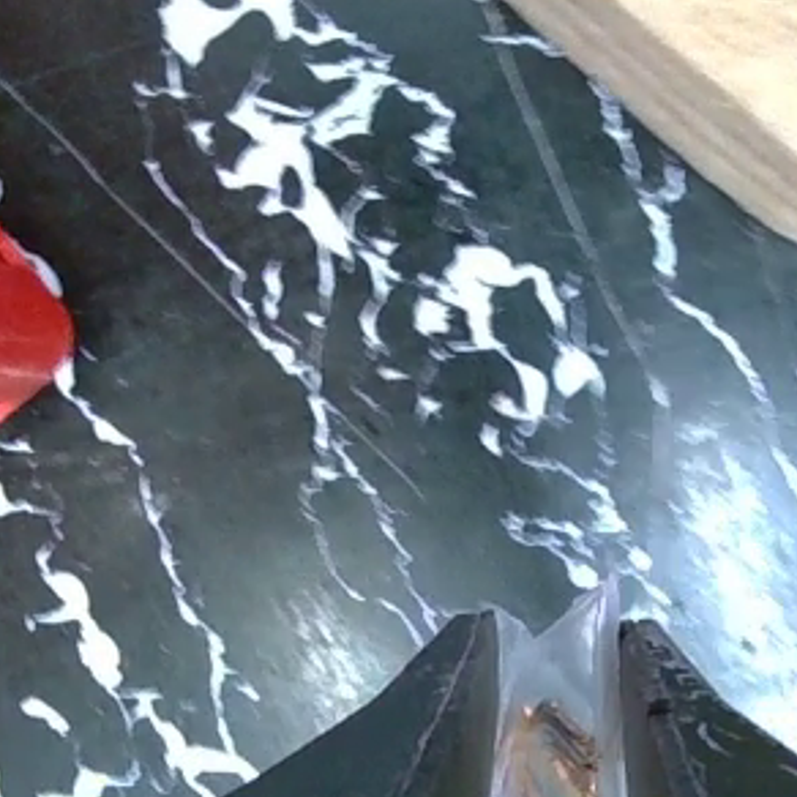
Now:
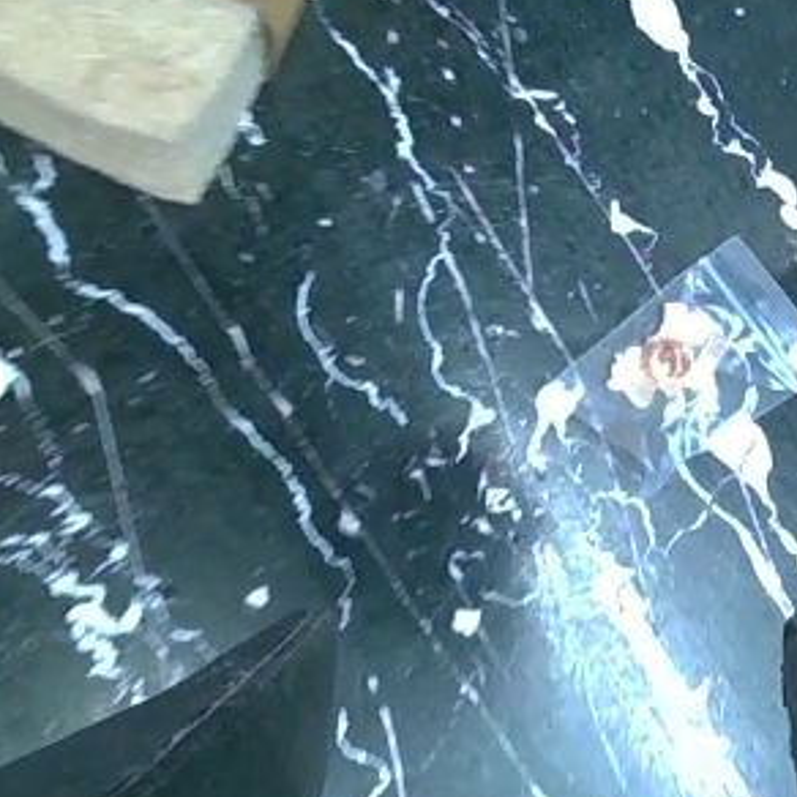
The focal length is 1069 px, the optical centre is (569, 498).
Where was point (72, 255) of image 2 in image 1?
[678, 270]
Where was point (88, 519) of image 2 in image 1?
[622, 526]
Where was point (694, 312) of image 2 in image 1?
out of view
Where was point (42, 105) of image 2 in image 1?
[757, 142]
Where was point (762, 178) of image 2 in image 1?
out of view
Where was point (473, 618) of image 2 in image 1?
out of view
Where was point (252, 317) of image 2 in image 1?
out of view
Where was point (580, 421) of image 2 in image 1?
out of view
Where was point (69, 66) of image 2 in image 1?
out of view
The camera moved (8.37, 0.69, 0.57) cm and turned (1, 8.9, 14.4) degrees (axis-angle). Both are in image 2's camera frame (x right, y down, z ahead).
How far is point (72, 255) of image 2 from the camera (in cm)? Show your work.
Same point in image 1: (678, 270)
Lens distortion: small
Corrected for the turn = (678, 270) rotated by (-1, -8.9, -14.4) degrees = (456, 290)
Disparity in x = 456 - 72 = 384 px
Pixels from centre = 456 - 569 = -113 px
Depth = (focal length × move right - pixels from centre × move ahead) / disparity = (1069 × 8.37 - (-113) × 0.57) / 384 = (8947.53 - (-64.41)) / 384 = 9011.94 / 384 = 23.5 cm
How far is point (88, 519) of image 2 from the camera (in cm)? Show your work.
Same point in image 1: (622, 526)
Lens distortion: small
Corrected for the turn = (622, 526) rotated by (-1, -8.9, -14.4) degrees = (465, 551)
Disparity in x = 465 - 88 = 377 px
Pixels from centre = 465 - 569 = -104 px
Depth = (focal length × move right - pixels from centre × move ahead) / disparity = (1069 × 8.37 - (-104) × 0.57) / 377 = (8947.53 - (-59.28)) / 377 = 9006.81 / 377 = 23.9 cm
